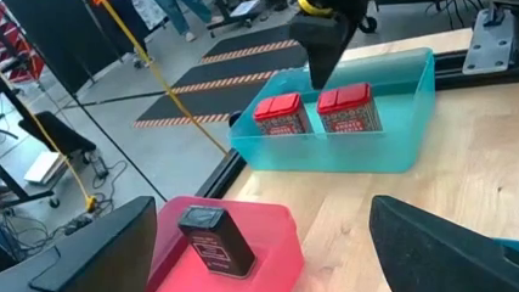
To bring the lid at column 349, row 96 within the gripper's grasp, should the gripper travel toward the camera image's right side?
yes
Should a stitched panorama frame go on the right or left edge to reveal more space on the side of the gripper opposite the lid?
left
